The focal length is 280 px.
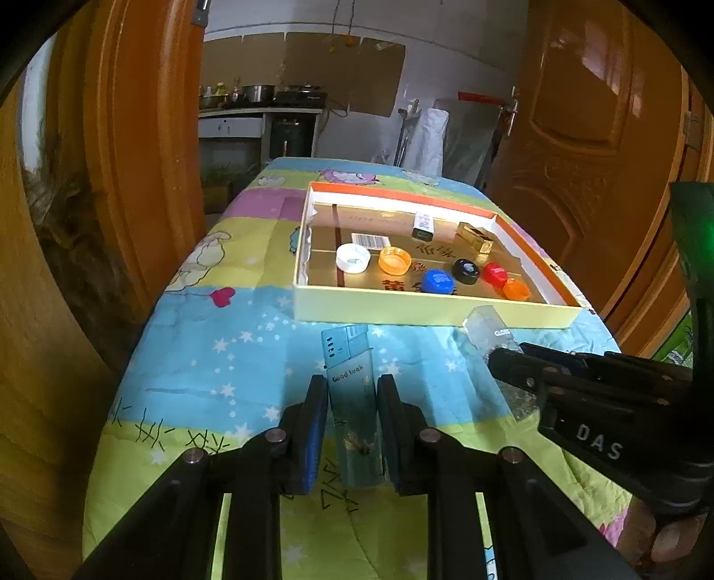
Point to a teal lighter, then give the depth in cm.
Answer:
[352, 397], 12.0 cm

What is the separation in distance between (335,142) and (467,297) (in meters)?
2.07

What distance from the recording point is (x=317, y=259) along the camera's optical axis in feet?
0.83

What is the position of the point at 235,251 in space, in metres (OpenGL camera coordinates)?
(-0.117, 0.059, -0.249)

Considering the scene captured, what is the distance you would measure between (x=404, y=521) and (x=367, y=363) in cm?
8.9

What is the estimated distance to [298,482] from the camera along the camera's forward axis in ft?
0.22

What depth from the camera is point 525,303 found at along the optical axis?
0.685 ft

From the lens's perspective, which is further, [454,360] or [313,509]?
[454,360]

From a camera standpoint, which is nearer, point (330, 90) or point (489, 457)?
point (489, 457)

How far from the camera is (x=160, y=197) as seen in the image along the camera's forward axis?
18.0 cm

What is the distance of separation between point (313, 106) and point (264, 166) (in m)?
0.51

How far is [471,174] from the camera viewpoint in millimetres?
1340

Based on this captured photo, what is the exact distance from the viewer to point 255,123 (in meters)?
1.28

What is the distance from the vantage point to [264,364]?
167 mm

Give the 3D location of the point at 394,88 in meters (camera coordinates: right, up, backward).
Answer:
(0.309, 1.709, -1.565)

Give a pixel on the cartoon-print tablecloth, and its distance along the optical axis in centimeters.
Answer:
[213,348], 16.7 centimeters

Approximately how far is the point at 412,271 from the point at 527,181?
2.921 ft

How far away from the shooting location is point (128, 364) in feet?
0.47

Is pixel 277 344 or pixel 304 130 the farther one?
pixel 304 130
